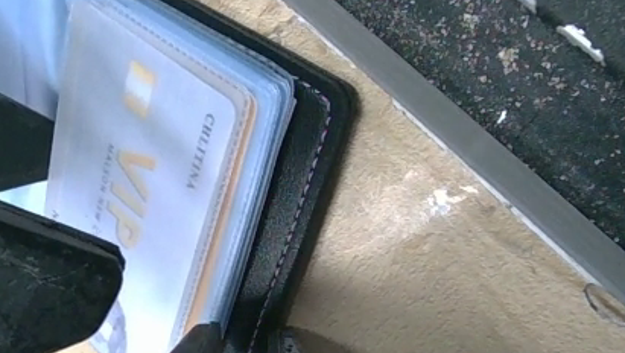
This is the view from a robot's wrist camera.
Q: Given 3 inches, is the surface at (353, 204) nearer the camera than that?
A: no
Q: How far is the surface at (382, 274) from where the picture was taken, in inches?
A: 5.1
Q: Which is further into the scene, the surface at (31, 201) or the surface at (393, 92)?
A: surface at (31, 201)
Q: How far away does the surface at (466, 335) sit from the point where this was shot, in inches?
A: 4.7
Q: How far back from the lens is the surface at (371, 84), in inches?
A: 4.8
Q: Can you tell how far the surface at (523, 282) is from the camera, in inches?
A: 4.4
